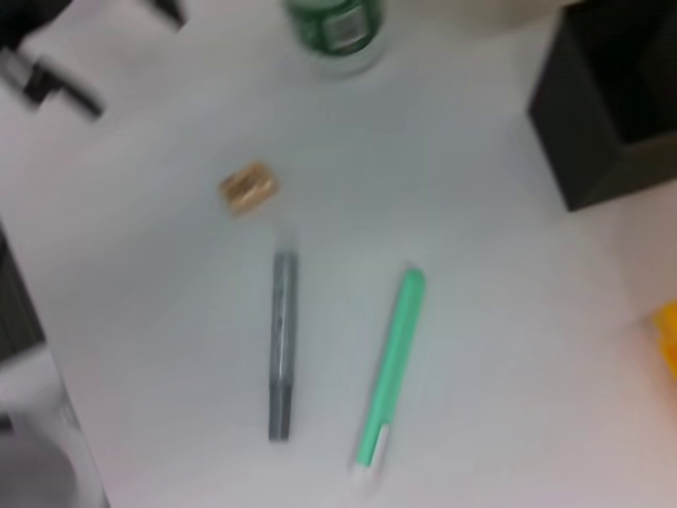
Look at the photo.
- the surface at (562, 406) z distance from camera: 358 millimeters
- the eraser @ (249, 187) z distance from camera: 399 millimeters
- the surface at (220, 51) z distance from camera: 435 millimeters
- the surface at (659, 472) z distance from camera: 345 millimeters
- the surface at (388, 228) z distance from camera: 393 millimeters
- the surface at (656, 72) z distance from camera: 366 millimeters
